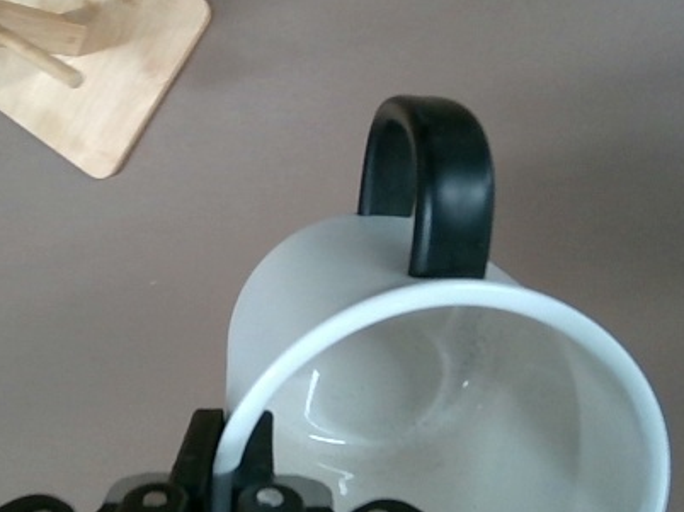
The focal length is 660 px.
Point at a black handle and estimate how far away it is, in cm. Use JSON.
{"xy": [426, 159], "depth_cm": 13.8}
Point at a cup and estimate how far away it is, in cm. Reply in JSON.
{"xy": [422, 380], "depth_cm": 21.3}
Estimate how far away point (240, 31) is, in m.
0.483
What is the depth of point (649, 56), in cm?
44.1
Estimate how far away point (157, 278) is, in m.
0.529
